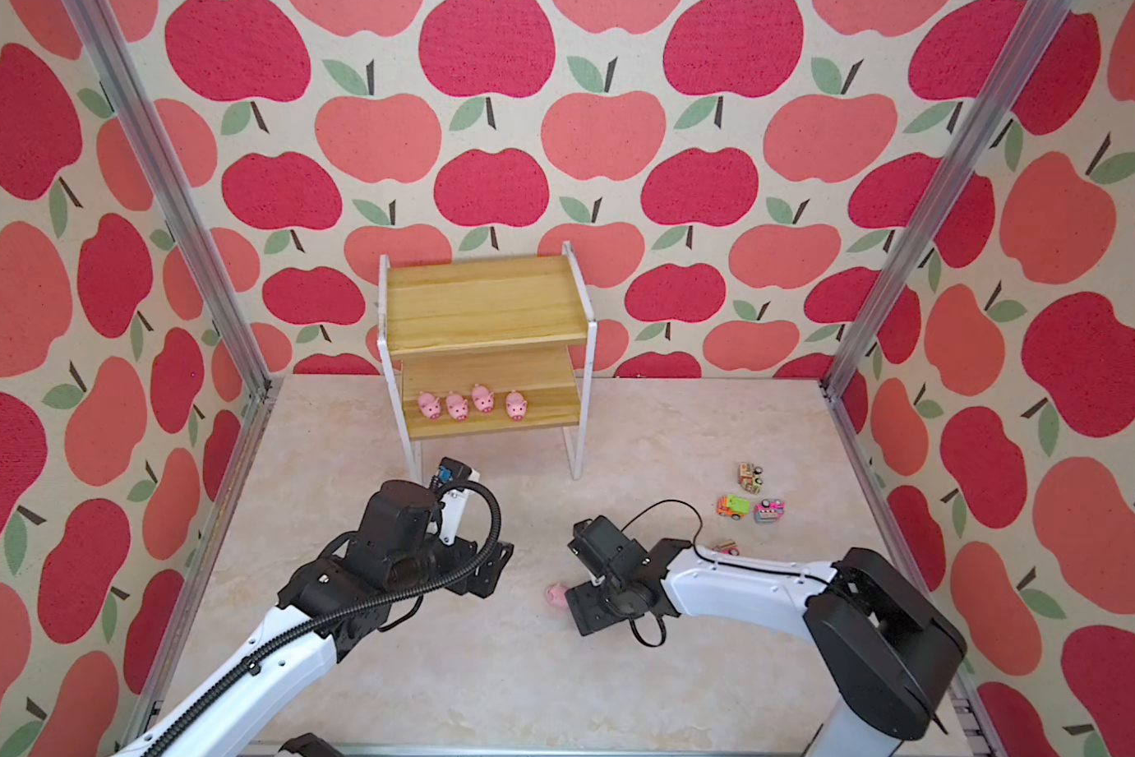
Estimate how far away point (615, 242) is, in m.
1.04
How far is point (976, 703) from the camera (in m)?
0.89
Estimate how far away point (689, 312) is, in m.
1.16
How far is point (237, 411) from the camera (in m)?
1.22
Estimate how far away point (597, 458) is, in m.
1.11
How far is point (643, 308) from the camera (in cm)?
115.2
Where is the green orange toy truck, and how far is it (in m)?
(734, 508), 1.014 m
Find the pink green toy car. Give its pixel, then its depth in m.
(767, 513), 1.008 m
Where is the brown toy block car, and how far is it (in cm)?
(750, 477), 105.6 cm
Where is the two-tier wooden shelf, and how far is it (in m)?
(496, 344), 0.817 m
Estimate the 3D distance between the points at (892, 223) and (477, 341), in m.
0.74
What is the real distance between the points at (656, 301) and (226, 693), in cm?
95.0
